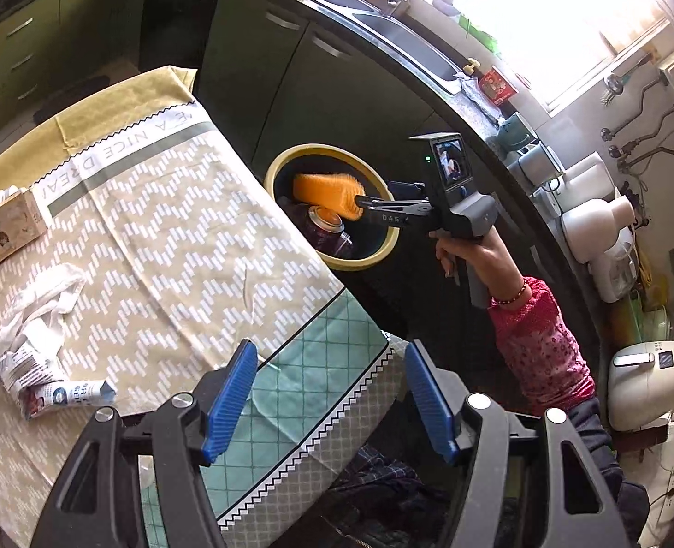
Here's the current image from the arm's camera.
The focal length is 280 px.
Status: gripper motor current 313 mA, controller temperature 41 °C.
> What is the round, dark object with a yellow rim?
A bucket or bin
> Between pixel (294, 184) and the pink sleeve located at (539, 342), which is further from where the shot was taken? Reply in plain English.
Probably pixel (294, 184).
> How far back from the lens is pixel (283, 479) (cm)? Reply in plain English.
It's about 21.8 centimetres away.
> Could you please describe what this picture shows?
In a kitchen, a person in a pink patterned sleeve uses a hand-held gripper to hold an orange object over a yellow-rimmed bucket, beside a surface covered with a patterned cloth.
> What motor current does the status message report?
The reported motor current is 313 mA.
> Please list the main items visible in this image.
Patterned cloth, bucket, orange object, jar, hand-held gripper, tube, sink, cups, cabinets
